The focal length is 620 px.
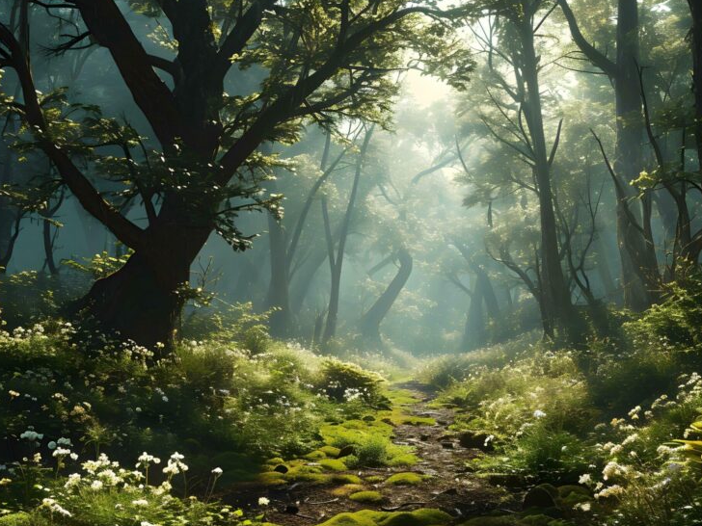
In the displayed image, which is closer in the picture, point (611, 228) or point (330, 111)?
point (330, 111)

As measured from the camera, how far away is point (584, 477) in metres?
4.48

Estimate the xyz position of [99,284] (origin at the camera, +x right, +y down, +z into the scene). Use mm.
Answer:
(-4309, 372, 10716)

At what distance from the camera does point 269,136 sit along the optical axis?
36.7 feet

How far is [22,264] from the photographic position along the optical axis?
5545 cm

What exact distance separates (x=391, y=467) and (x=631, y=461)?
2.64 m

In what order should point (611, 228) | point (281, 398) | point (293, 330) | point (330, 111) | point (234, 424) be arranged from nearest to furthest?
point (234, 424) → point (281, 398) → point (330, 111) → point (293, 330) → point (611, 228)

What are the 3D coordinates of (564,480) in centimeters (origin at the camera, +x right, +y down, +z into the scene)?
(199, 202, 573)

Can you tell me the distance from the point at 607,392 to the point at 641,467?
3.78m

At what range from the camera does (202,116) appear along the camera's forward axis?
10776 mm

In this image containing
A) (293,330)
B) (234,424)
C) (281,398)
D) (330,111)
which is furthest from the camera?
(293,330)

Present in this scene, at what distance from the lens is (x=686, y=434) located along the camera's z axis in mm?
4356

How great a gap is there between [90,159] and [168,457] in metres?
5.05

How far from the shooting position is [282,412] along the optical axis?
8.24 meters

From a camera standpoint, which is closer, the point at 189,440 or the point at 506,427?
the point at 189,440

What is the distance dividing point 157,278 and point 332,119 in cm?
429

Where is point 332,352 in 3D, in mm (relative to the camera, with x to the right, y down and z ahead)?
(-815, 3893, 27075)

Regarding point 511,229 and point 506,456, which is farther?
point 511,229

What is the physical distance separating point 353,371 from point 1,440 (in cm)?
749

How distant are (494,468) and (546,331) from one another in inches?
413

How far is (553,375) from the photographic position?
12.1m

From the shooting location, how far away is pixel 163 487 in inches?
177

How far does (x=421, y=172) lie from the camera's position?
156 ft
